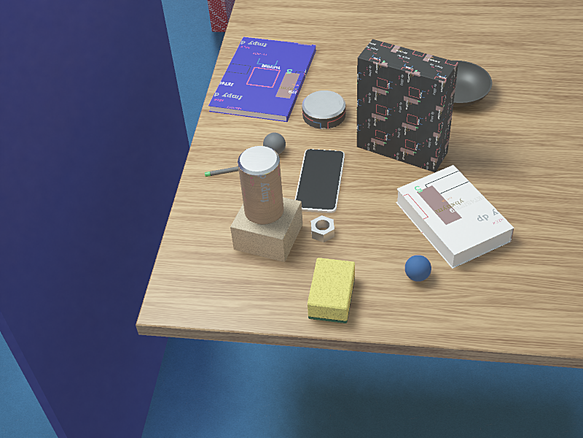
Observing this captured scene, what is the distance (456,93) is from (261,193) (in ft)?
1.820

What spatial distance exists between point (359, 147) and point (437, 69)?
0.804 ft

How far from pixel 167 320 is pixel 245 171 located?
269 millimetres

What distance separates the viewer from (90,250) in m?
1.671

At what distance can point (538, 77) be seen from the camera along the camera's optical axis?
1.664m

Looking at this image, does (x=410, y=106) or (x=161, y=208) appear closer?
(x=410, y=106)

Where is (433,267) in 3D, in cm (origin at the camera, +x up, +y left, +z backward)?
(-8.0, -23.3, -134.4)

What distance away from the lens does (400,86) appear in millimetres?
1395

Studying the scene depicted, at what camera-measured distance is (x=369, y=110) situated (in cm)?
147.0

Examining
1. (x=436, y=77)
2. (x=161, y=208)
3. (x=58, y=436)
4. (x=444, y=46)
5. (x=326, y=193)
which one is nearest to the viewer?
(x=436, y=77)

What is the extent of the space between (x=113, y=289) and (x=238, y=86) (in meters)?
0.541

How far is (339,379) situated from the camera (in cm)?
219.2

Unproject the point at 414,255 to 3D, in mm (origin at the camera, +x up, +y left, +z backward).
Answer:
(-60, -205, -1364)

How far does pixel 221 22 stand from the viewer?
3.277 m

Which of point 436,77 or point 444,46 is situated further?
point 444,46

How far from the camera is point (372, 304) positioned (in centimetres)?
130.0

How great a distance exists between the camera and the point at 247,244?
1369 mm
